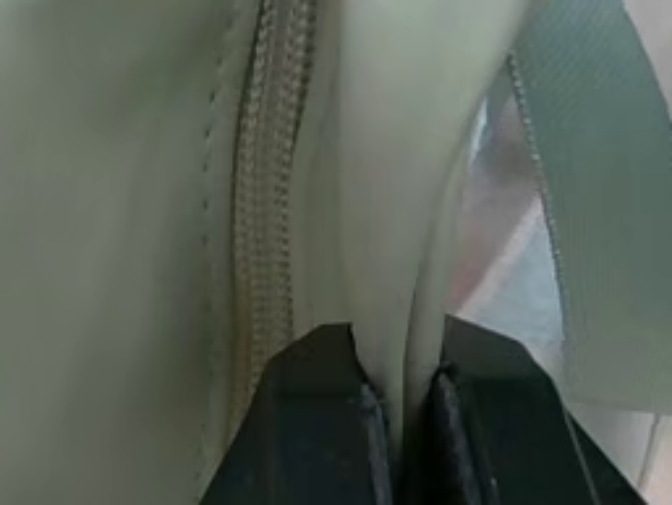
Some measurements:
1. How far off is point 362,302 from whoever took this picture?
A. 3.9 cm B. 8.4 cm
B
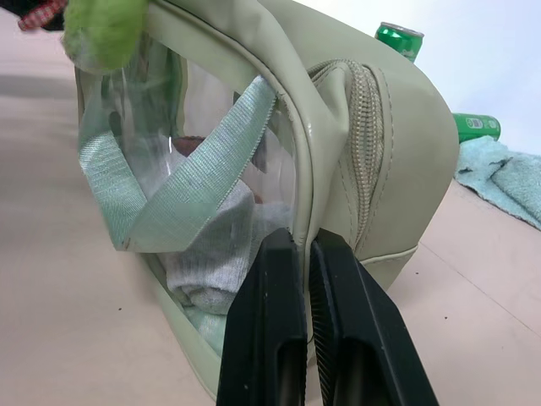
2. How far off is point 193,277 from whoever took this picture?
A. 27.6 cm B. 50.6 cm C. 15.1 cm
C
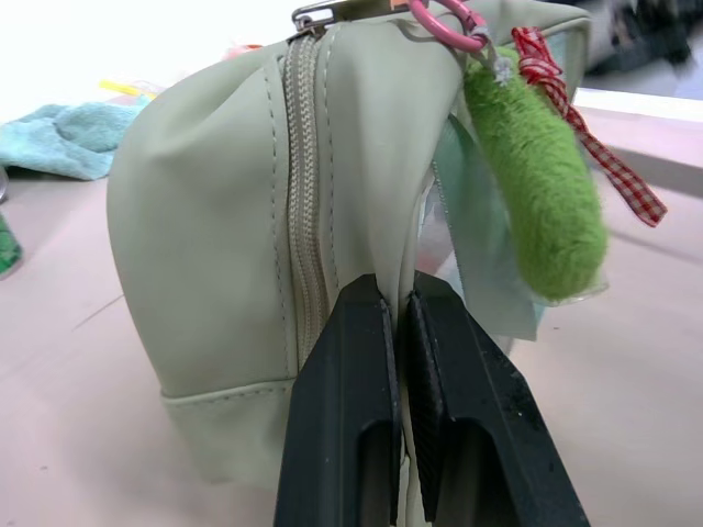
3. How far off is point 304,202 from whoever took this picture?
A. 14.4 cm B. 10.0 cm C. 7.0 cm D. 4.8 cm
B
